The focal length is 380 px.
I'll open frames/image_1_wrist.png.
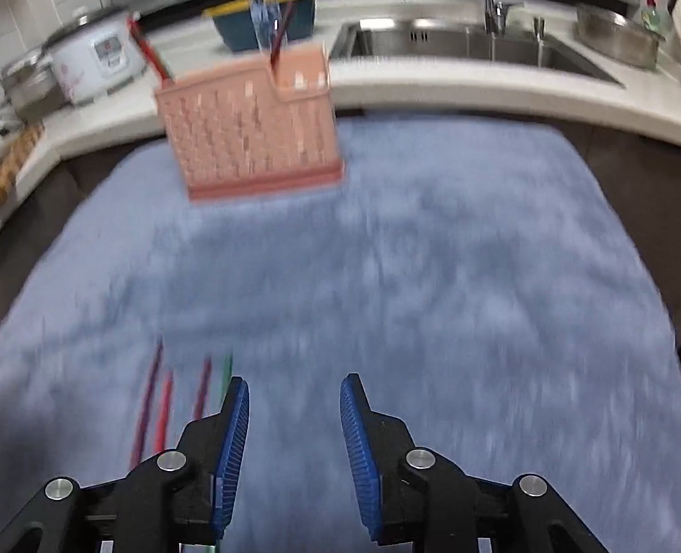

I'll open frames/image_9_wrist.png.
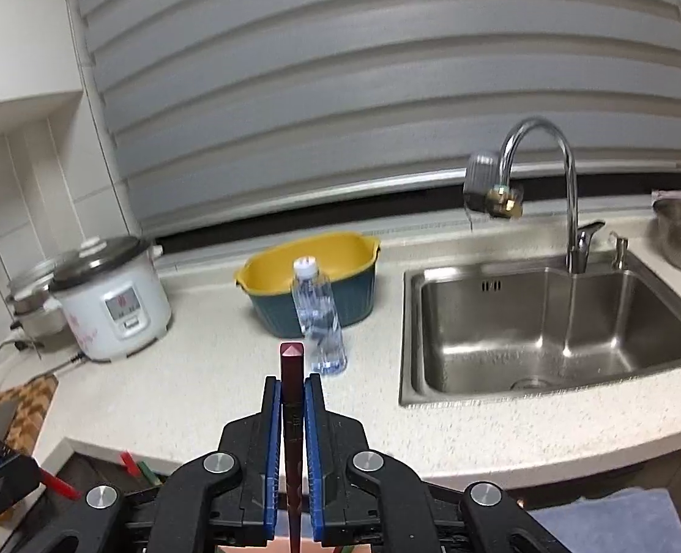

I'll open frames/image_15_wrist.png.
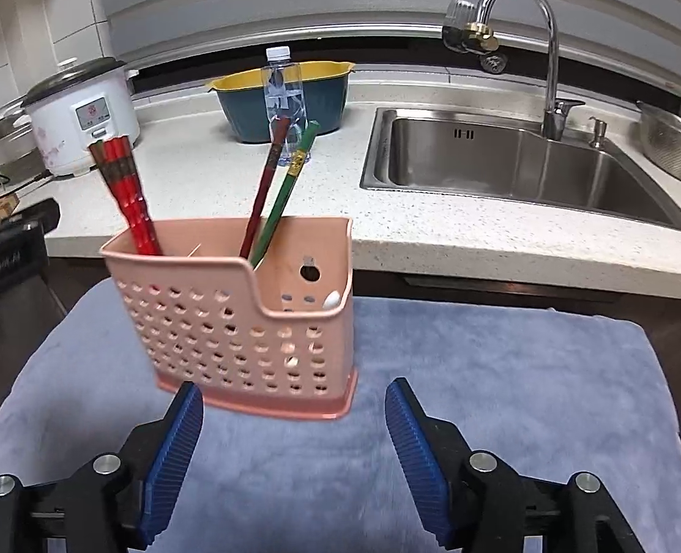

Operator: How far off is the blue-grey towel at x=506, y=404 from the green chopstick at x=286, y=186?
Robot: ~24.0 centimeters
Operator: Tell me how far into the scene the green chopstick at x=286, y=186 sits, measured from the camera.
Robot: 24.3 centimeters, roughly.
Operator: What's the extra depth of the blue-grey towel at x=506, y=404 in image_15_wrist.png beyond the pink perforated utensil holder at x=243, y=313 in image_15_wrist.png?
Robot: by 4.2 centimeters
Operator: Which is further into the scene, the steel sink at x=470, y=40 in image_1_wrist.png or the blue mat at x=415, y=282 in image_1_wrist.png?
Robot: The steel sink is the more distant one.
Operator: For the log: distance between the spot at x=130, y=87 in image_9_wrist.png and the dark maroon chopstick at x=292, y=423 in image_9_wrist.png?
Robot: Roughly 105.4 centimeters.
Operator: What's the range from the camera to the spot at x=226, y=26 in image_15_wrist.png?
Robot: The depth is 77.1 centimeters.
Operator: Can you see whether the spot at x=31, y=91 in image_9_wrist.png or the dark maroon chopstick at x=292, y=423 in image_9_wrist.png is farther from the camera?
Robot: The spot at x=31, y=91 in image_9_wrist.png, I'd say.
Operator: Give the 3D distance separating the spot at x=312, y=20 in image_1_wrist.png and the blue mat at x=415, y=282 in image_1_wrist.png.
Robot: I get 71.9 centimeters.
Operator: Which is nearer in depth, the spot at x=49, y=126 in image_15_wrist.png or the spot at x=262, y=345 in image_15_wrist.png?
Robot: The spot at x=262, y=345 in image_15_wrist.png is closer.
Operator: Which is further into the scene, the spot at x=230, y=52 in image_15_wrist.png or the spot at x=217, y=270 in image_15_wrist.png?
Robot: That's the spot at x=230, y=52 in image_15_wrist.png.
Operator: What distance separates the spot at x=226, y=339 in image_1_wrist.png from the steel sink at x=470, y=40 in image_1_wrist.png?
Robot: Roughly 95.7 centimeters.
